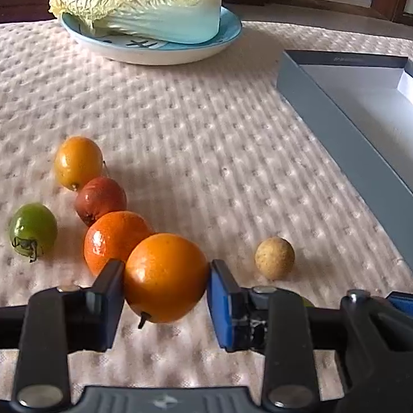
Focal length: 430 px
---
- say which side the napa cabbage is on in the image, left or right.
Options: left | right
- left
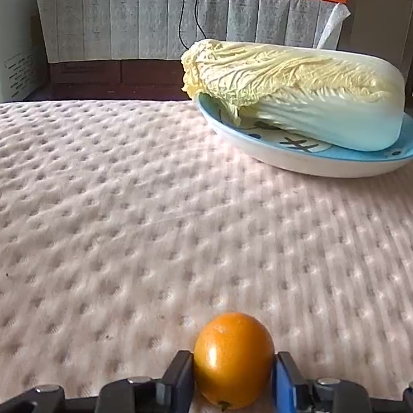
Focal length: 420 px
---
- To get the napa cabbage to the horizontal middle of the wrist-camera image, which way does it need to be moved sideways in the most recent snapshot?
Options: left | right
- left
